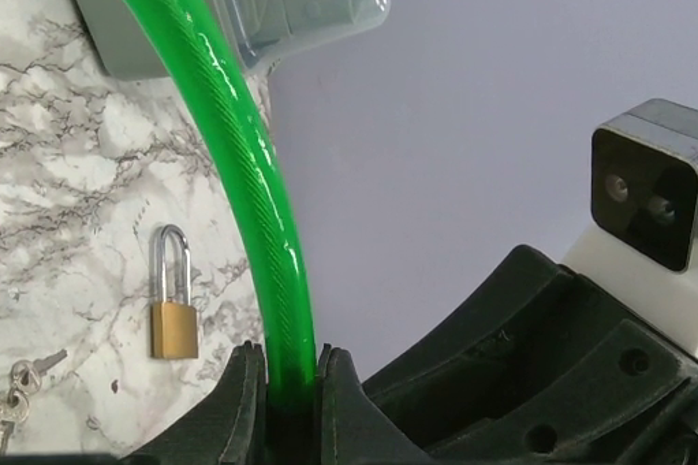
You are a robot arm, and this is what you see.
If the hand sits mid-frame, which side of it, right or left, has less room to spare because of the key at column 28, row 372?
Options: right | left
left

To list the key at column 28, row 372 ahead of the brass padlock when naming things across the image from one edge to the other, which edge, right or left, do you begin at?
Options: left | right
left

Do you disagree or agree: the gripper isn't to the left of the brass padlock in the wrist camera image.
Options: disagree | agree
agree

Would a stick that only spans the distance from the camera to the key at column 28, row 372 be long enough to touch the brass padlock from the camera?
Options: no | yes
no

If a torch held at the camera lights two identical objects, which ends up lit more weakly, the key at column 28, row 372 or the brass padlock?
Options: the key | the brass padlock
the brass padlock

